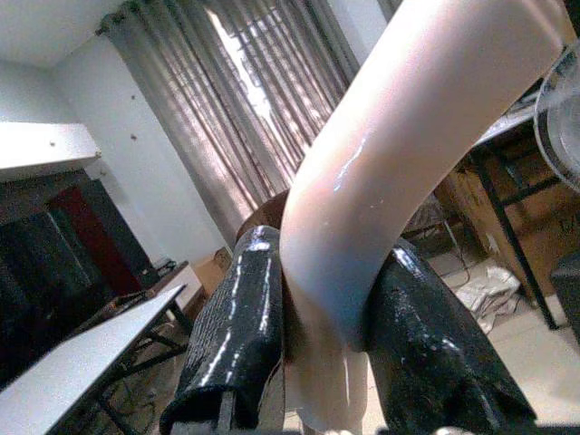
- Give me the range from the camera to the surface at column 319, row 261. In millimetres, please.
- approx. 66 mm
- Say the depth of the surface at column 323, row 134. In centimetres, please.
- approx. 6.7 cm
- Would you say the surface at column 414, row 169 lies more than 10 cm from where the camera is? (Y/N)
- N
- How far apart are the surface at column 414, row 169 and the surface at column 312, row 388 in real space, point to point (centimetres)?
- approx. 5.2 cm
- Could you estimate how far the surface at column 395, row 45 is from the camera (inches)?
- approx. 2.4 in
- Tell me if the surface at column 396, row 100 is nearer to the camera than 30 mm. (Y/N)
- N
